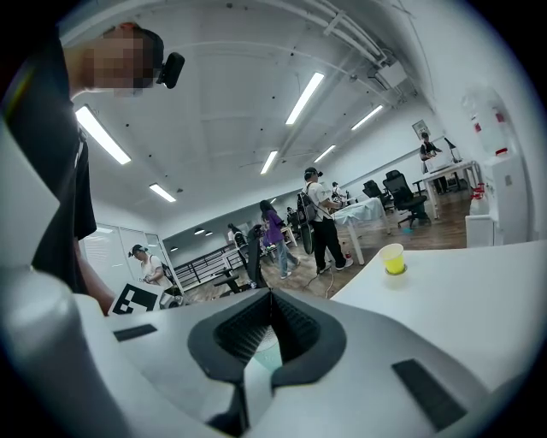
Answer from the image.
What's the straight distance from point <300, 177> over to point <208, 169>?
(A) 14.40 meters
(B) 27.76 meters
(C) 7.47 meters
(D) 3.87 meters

(D) 3.87 meters

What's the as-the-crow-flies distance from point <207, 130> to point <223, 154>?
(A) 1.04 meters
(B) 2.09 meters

(A) 1.04 meters

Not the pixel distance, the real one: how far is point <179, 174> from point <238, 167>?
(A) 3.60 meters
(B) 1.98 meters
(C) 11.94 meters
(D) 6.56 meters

(B) 1.98 meters

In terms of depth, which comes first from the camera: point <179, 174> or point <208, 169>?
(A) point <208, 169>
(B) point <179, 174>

(B) point <179, 174>

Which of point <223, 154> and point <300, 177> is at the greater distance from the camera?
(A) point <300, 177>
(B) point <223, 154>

(A) point <300, 177>

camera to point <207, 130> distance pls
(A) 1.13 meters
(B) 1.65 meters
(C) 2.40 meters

(C) 2.40 meters

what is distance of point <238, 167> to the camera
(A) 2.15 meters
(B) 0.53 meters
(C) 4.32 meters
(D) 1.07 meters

(C) 4.32 meters

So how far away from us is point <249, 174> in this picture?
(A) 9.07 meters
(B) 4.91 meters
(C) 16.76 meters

(B) 4.91 meters

